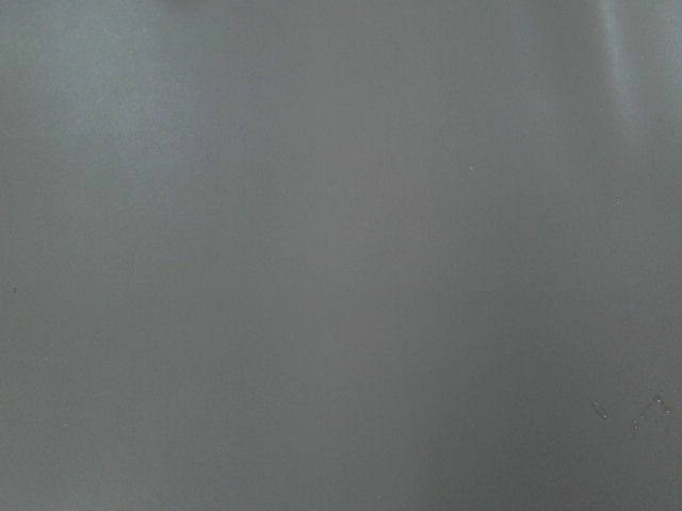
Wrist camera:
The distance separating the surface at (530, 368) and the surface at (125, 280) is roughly 35.8cm.
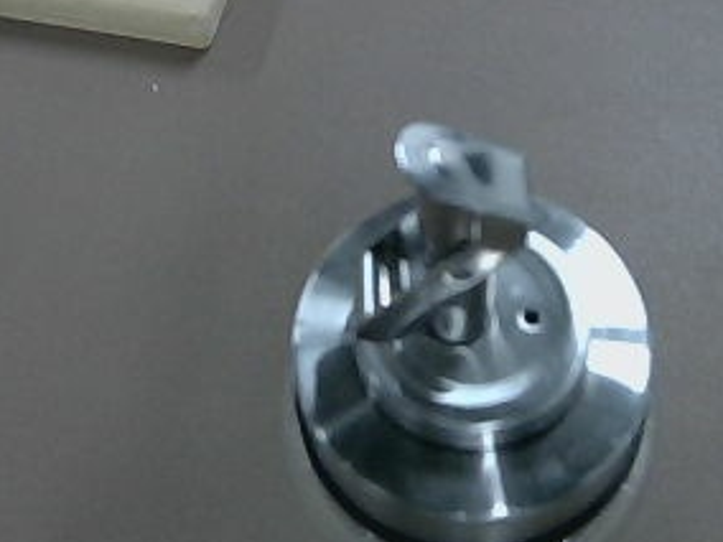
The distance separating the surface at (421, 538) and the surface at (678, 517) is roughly 17.3cm.
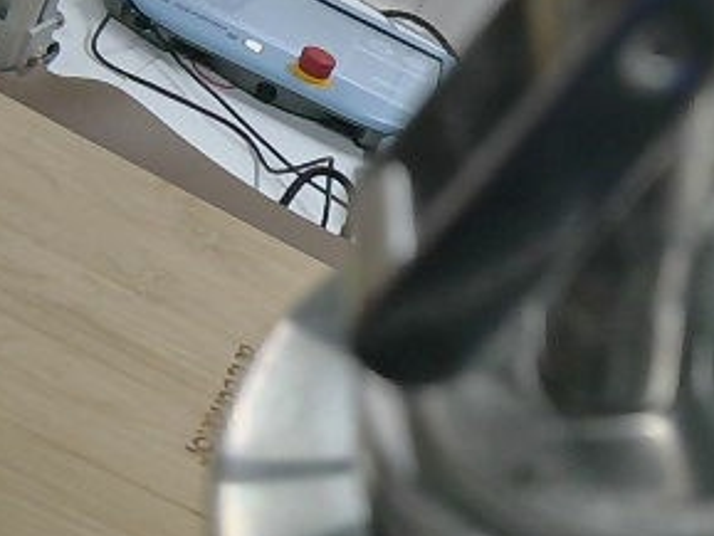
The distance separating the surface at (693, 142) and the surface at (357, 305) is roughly 3.4cm.
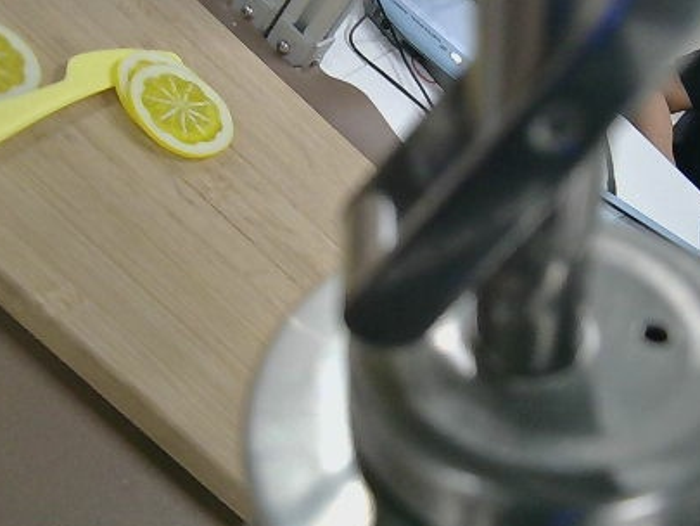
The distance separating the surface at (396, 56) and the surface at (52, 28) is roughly 50.2cm.
